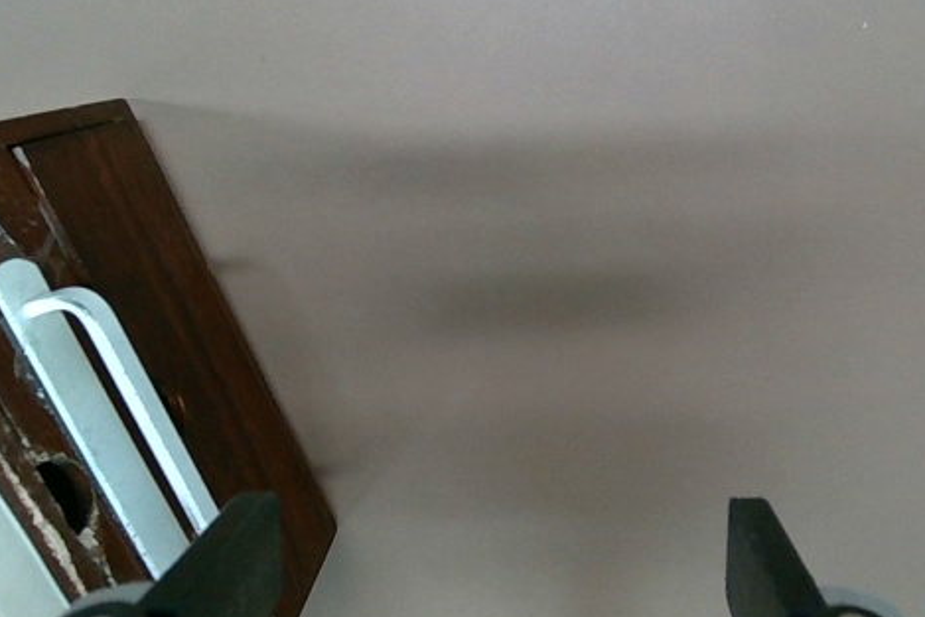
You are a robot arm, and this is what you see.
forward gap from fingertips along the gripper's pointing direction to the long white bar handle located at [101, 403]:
0.217 meters
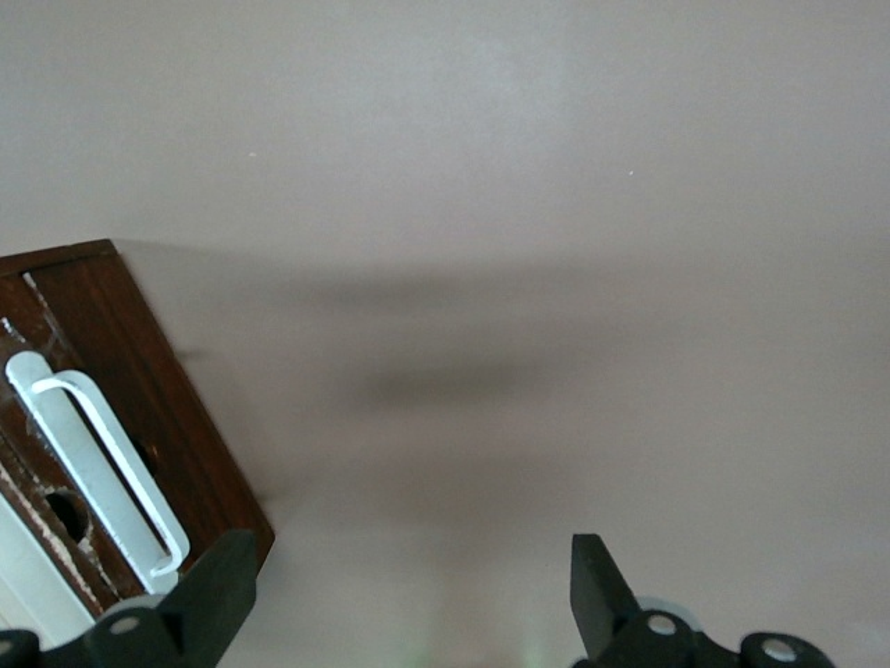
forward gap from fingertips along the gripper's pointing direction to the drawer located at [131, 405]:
0.283 meters
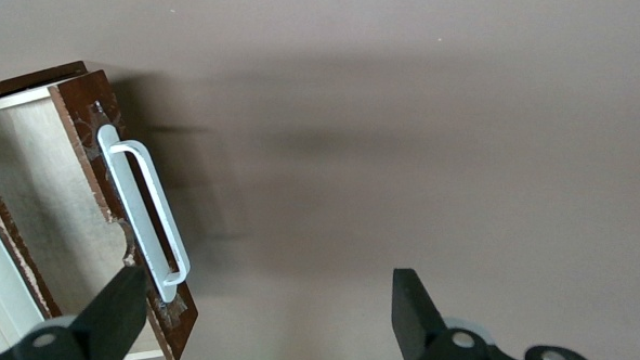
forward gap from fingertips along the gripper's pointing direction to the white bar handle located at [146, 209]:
0.292 meters
